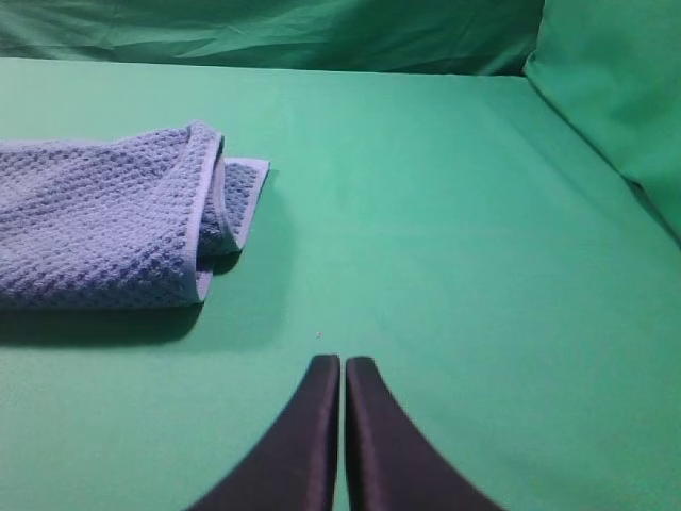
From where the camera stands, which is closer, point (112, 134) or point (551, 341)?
point (551, 341)

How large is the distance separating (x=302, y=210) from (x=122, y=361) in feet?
0.57

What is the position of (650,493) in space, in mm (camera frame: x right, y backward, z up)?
(138, -280, -94)

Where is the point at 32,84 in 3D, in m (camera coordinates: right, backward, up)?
(-0.282, -0.621, 0.180)

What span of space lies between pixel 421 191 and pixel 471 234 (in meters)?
0.06

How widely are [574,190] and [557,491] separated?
0.27 m

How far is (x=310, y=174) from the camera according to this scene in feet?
1.61

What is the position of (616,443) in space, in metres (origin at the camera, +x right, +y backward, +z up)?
(0.132, -0.300, -0.078)

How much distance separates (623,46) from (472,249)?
239mm

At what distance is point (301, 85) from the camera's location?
0.63 meters

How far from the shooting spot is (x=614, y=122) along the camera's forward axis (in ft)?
1.73

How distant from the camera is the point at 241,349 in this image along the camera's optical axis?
33.5cm

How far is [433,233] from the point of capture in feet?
1.42

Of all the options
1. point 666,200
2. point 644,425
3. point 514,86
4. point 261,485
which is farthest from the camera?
point 514,86

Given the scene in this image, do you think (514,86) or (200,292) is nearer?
(200,292)

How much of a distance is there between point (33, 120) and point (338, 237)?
31.5 cm

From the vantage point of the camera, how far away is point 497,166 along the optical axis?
50.8cm

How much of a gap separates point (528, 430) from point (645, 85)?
32.2cm

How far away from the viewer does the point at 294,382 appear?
322 millimetres

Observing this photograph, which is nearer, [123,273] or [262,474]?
[262,474]

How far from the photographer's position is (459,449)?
11.62 inches

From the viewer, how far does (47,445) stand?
0.28 metres

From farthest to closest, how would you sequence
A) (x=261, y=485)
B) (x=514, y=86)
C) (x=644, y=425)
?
(x=514, y=86) → (x=644, y=425) → (x=261, y=485)
